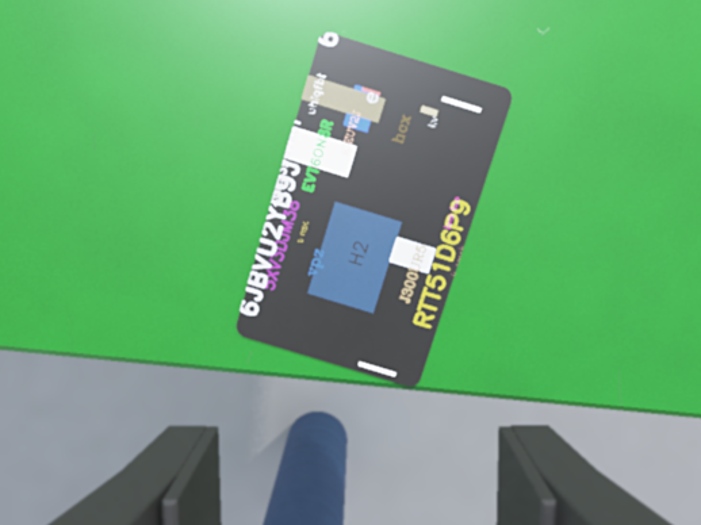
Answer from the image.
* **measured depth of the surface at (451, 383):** 0.194 meters
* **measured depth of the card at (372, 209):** 0.188 meters
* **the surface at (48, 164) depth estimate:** 0.189 meters
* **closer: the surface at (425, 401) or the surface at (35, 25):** the surface at (35, 25)
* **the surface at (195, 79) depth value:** 0.186 meters
